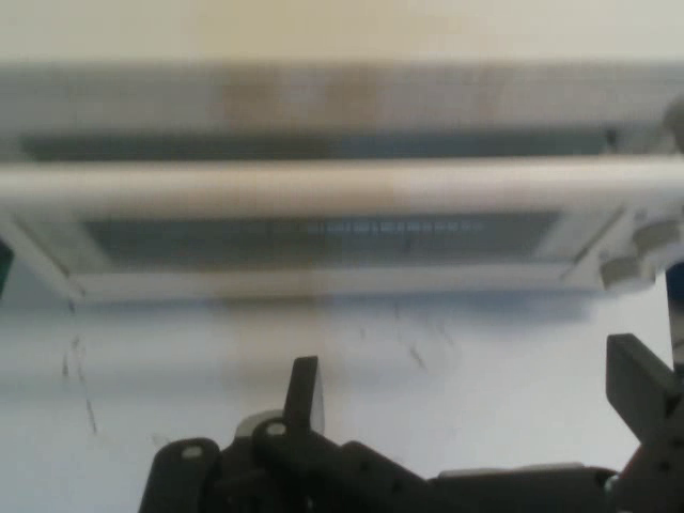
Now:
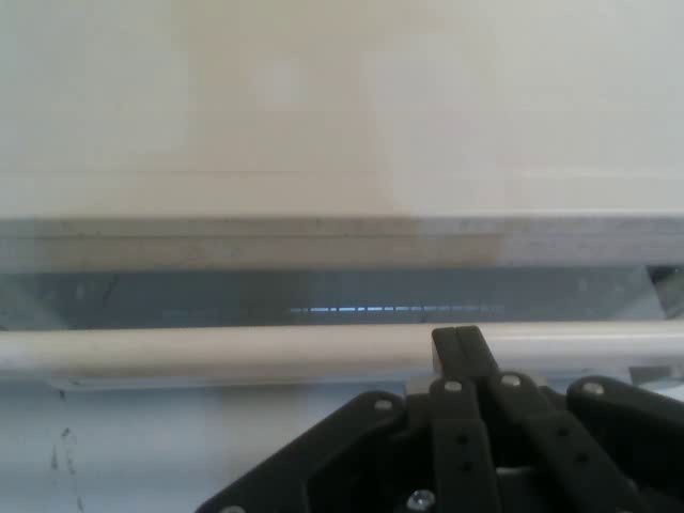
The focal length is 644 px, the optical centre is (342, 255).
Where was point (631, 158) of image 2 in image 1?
[579, 10]
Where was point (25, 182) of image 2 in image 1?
[19, 35]
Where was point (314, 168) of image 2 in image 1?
[280, 20]
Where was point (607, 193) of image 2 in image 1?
[555, 39]
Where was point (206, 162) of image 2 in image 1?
[181, 16]
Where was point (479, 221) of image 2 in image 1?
[433, 65]
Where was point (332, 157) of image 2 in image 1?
[298, 11]
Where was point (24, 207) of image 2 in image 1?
[17, 55]
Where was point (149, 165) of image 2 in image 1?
[129, 19]
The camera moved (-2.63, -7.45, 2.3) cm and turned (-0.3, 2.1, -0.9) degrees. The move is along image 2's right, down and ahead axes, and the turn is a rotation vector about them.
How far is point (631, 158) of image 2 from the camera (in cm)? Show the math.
Same point in image 1: (579, 10)
Lens distortion: small
Without the rotation = (579, 10) rotated by (0.3, -2.1, 0.9) degrees = (557, 13)
Shift in y = 13 − 158 = -145 px
Pixels from centre = 13 − 255 = -242 px
Depth = (focal length × move down − pixels from centre × move ahead) ÷ shift = (644 × (-7.45) − (-242) × 2.3) ÷ (-145) = (-4797.8 − (-556.6)) ÷ (-145) = -4241.2 ÷ (-145) = 29.2 cm
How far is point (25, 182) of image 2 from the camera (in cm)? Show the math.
Same point in image 1: (19, 35)
Lens distortion: small
Without the rotation = (19, 35) rotated by (0.3, -2.1, 0.9) degrees = (-8, 22)
Shift in y = 22 − 182 = -160 px
Pixels from centre = 22 − 255 = -233 px
Depth = (focal length × move down − pixels from centre × move ahead) ÷ shift = (644 × (-7.45) − (-233) × 2.3) ÷ (-160) = (-4797.8 − (-535.9)) ÷ (-160) = -4261.9 ÷ (-160) = 26.6 cm
